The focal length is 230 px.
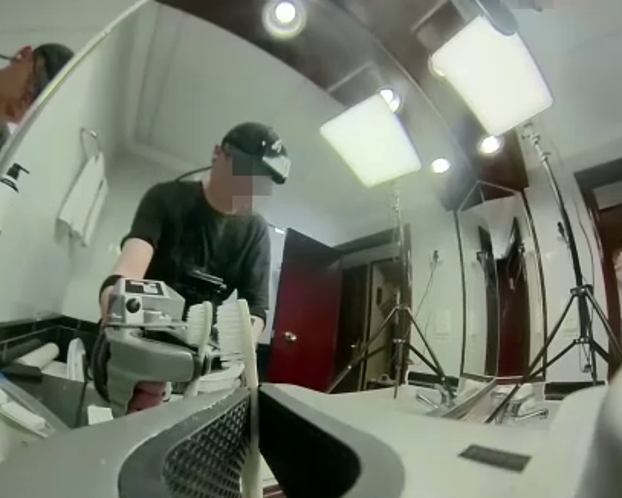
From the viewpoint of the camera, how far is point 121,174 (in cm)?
120.9

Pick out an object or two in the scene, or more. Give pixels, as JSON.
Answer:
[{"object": "toothbrush", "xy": [254, 495]}]

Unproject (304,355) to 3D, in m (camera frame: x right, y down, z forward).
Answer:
(-0.023, 0.842, 1.736)

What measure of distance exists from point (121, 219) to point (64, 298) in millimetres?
623

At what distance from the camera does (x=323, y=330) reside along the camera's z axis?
1935 mm

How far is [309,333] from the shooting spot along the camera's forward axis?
1.817 metres

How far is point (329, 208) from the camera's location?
6.871 ft

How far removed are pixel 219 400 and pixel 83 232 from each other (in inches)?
47.31

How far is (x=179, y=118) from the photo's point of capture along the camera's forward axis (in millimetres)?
1170

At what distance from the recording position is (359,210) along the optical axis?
2103 millimetres

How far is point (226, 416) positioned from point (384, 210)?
2.136 m

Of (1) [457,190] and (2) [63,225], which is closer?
(2) [63,225]

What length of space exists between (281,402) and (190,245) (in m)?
0.649

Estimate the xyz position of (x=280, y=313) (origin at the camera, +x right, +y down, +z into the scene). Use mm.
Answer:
(-217, 485, 1667)

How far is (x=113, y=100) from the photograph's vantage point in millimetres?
738

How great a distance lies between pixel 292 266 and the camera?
1.858m

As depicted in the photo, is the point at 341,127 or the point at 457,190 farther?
the point at 457,190

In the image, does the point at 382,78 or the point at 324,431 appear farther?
the point at 382,78
